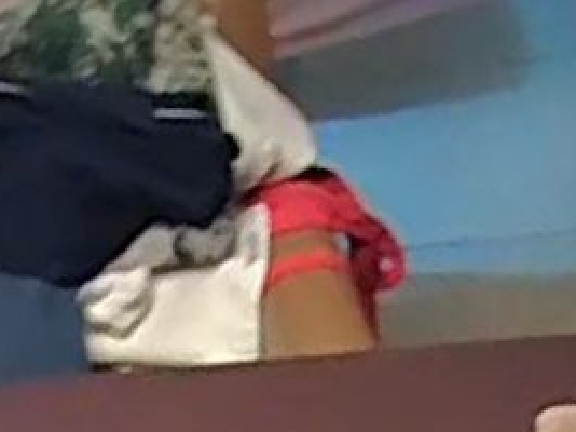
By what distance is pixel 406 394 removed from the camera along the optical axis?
90.5 cm

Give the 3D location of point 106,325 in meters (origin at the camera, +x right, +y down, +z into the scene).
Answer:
(-0.149, 0.090, 1.246)

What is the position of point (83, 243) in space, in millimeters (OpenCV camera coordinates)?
(-171, 23, 1267)

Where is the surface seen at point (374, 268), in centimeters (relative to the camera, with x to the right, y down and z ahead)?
(8.1, 4.9, 141.1)

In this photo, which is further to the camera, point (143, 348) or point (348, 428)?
point (143, 348)

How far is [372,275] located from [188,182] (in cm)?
22.0

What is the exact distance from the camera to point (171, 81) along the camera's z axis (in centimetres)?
126.3

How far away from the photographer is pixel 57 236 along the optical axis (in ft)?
4.11

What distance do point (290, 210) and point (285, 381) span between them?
1.386 feet

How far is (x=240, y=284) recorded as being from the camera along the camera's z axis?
1.26 m

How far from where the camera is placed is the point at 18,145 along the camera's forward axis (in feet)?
4.04

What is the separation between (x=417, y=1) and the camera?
2.80 metres

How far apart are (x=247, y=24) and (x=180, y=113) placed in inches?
5.80

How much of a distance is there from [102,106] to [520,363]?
49.7 centimetres

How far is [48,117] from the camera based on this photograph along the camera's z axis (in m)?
1.23

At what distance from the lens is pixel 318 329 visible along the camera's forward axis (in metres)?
1.22

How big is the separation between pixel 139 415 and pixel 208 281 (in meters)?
0.33

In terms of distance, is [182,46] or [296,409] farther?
[182,46]

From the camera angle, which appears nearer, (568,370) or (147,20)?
(568,370)

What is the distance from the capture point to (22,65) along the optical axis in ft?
4.16
